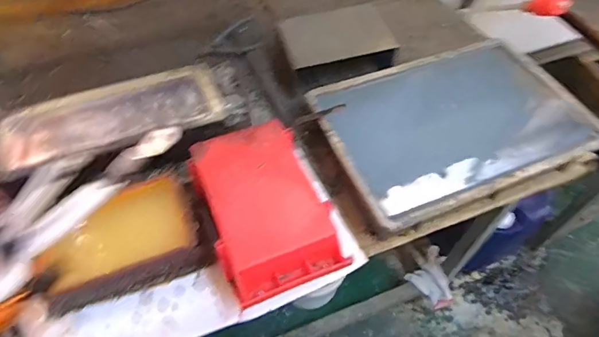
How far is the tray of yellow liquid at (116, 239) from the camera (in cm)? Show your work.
Edges: (40, 279), (214, 223)
Actual size ≈ 25.5 cm
Apparent size = sqrt((214 - 40)^2 + (279 - 223)^2) = 183 px
Focal length ≈ 420 px
Depth = focal length * actual size / apparent size = 420 * 25.5 / 183 = 58.5 cm
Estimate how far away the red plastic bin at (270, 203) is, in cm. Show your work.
Edges: (229, 132), (293, 287)
Actual size ≈ 22.9 cm
Apparent size = sqrt((293 - 229)^2 + (287 - 132)^2) = 168 px
Depth = focal length * actual size / apparent size = 420 * 22.9 / 168 = 57.2 cm
